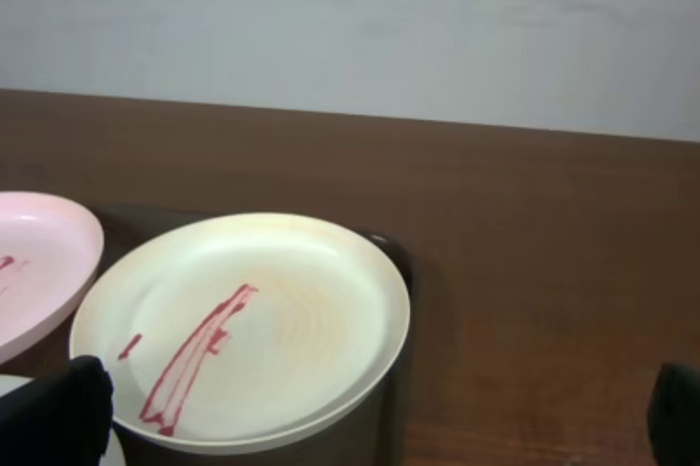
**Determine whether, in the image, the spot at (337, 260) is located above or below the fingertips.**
The spot at (337, 260) appears above the fingertips in the image.

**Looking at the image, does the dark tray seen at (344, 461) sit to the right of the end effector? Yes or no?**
No.

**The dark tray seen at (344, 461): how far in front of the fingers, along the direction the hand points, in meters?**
Roughly 0.115 m ahead of the tips.

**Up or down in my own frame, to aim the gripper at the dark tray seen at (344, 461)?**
Move the gripper down.

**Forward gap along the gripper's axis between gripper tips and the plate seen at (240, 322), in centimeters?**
20.3 cm forward.

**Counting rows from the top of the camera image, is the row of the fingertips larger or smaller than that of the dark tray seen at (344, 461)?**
The row number is smaller for the fingertips.

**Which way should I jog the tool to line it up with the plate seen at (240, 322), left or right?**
Looks like left.

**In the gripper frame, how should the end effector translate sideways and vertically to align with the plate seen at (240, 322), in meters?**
It's 0.084 m left and 0.149 m down.

